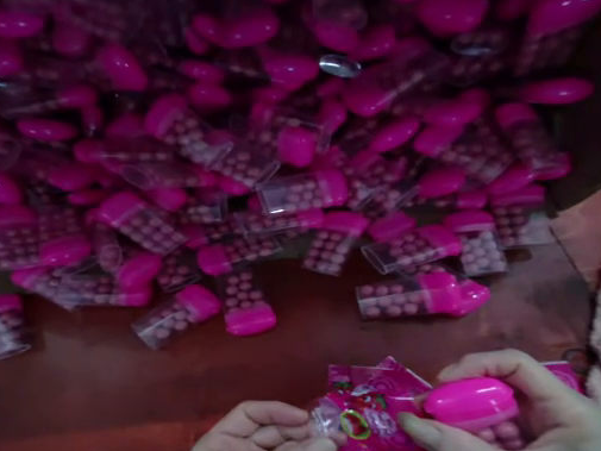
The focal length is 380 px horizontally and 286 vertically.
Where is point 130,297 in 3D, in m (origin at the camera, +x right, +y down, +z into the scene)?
(-0.138, 0.078, 0.287)

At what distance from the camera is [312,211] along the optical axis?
0.306 metres

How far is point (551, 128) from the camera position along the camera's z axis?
0.302 meters

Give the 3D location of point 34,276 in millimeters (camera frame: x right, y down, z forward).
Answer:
(-225, 57, 296)

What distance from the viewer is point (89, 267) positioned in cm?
30.1

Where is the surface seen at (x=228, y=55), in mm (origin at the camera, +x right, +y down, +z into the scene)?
(-58, -171, 321)

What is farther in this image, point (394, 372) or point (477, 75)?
point (477, 75)

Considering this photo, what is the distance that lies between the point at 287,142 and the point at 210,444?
0.262 metres

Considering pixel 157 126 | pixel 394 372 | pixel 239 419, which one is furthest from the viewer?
pixel 157 126

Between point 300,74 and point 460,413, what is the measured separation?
0.300m

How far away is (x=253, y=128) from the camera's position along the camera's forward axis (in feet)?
1.000

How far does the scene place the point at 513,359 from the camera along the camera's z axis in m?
0.171

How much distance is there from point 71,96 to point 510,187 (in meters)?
0.350

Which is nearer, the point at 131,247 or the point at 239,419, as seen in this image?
the point at 239,419

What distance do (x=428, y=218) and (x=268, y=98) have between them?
0.598ft

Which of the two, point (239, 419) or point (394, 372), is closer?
point (239, 419)

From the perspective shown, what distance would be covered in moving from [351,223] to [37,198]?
270 millimetres

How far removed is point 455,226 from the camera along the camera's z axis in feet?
1.031

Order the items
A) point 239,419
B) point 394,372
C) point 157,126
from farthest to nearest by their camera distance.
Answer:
point 157,126, point 394,372, point 239,419

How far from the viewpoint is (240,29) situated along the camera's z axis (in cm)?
29.8

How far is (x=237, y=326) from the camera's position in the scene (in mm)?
275

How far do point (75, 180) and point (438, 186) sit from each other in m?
0.286

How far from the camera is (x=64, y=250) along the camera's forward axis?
0.916 ft
